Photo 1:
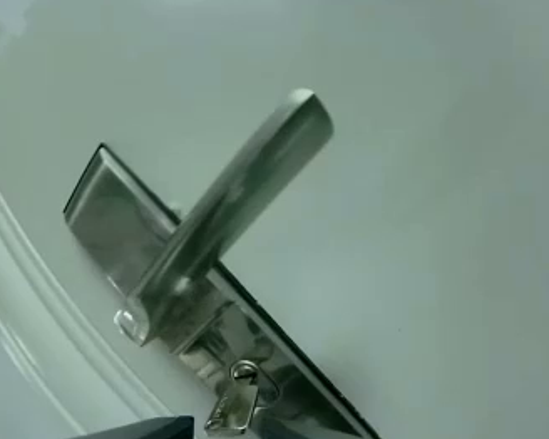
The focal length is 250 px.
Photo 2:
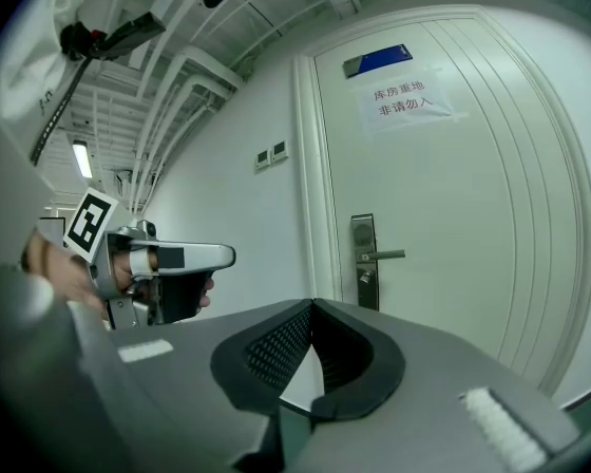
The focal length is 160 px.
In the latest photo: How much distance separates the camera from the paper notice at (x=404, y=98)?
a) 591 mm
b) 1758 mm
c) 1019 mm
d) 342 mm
d)
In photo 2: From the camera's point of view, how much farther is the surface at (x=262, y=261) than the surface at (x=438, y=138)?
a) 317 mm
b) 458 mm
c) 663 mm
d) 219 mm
b)
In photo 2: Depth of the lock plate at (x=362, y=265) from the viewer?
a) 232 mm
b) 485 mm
b)
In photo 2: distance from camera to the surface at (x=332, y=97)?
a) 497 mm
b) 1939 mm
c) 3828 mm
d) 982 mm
a)
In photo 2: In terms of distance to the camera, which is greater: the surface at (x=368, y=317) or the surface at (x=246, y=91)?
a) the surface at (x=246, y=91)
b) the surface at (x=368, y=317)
a)
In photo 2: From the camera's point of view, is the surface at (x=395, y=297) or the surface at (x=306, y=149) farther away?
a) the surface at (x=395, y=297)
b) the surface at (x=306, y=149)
b)
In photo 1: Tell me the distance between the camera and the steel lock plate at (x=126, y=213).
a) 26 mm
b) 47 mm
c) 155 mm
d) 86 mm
c)
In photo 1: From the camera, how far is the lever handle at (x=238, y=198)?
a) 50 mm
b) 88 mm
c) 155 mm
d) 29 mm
b)
